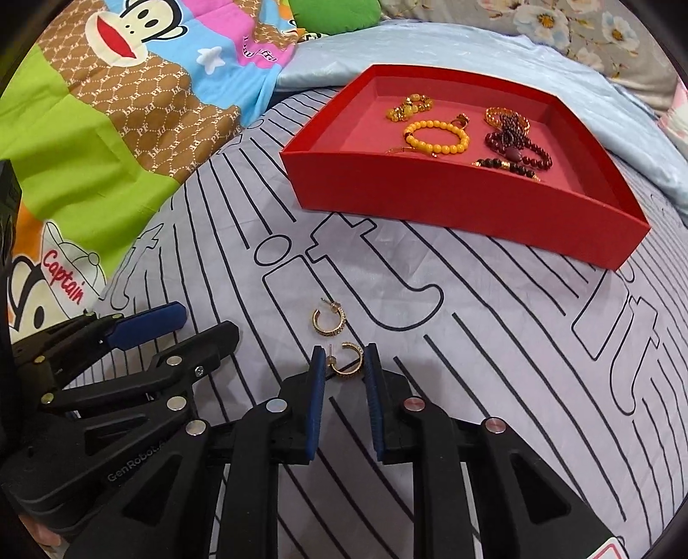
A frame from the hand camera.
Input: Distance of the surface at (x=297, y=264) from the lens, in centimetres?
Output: Approx. 16.4 centimetres.
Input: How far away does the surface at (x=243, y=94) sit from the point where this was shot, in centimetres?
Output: Approx. 30.9 centimetres.
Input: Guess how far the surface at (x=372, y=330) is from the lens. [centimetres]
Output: Approx. 13.5 centimetres.
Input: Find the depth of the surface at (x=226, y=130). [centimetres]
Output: Approx. 29.8 centimetres.
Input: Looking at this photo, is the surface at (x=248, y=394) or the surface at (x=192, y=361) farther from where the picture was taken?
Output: The surface at (x=248, y=394).
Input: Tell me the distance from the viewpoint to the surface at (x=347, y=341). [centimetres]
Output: Approx. 13.5 centimetres.
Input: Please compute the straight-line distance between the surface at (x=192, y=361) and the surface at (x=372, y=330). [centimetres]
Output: Approx. 8.9 centimetres.
